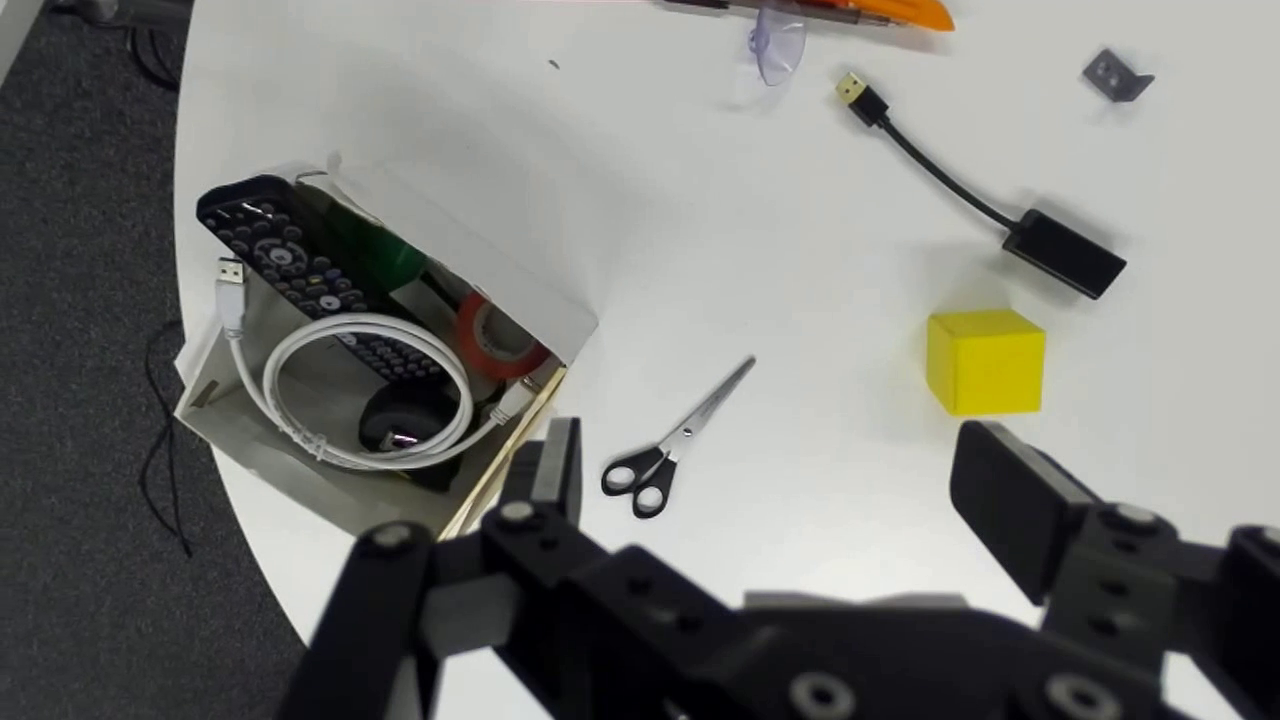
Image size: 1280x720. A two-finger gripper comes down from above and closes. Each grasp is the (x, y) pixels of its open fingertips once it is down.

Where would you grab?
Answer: [[1009, 273], [1063, 204]]

